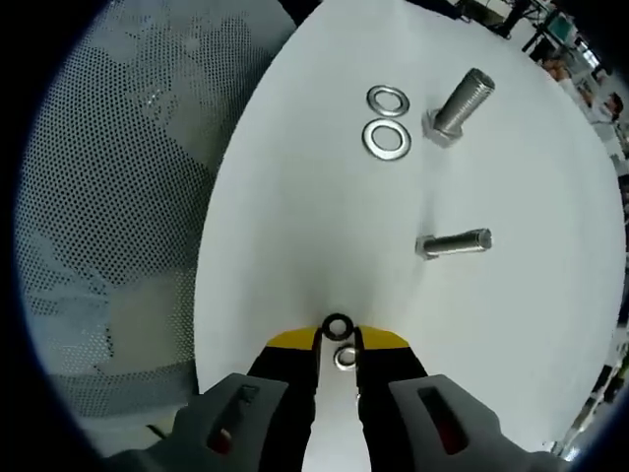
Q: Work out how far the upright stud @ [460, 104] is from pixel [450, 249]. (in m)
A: Just about 0.093 metres.
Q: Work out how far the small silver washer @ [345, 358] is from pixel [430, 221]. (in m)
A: Just about 0.112 metres.
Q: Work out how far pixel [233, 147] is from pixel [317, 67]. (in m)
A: Just about 0.111 metres.
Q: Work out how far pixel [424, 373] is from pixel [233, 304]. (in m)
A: Just about 0.125 metres.
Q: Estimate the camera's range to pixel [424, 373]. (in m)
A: That's 0.060 metres.
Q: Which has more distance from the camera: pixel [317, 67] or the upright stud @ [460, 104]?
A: Pixel [317, 67] is more distant.
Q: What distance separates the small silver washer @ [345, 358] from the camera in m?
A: About 0.124 metres from the camera.
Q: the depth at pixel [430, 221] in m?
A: 0.128 metres or so.
